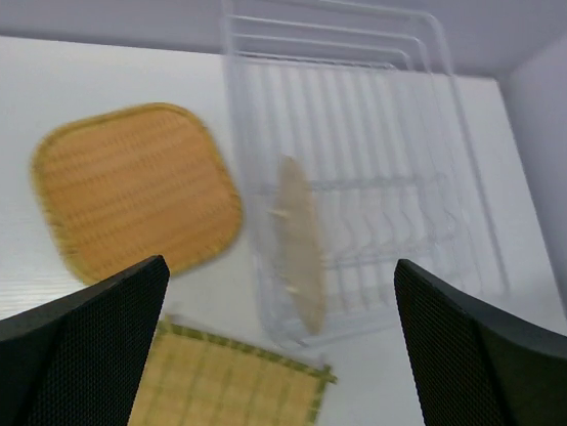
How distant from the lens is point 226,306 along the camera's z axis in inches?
18.46

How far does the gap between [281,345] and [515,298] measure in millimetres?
389

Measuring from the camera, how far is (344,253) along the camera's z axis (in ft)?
1.751

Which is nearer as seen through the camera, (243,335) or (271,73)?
(243,335)

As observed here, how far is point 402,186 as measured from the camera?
592 mm

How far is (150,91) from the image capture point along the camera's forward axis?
502mm

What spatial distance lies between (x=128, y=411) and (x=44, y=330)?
0.171 ft

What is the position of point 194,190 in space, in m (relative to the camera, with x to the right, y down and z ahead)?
(-0.104, -0.026, 0.478)

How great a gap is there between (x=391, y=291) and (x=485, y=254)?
0.187 m

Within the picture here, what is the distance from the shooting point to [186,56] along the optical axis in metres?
0.530

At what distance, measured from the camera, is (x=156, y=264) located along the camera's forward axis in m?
0.141

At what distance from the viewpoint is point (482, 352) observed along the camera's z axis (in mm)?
79

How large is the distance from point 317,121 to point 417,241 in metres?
0.224

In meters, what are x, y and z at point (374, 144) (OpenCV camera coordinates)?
(0.135, -0.101, 0.593)

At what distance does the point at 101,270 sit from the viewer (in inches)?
16.50

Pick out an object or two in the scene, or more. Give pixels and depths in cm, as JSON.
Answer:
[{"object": "upright plate", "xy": [301, 245], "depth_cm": 34.1}, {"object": "rack", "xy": [378, 184], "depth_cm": 57.8}]

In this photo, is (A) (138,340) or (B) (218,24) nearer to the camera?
(A) (138,340)
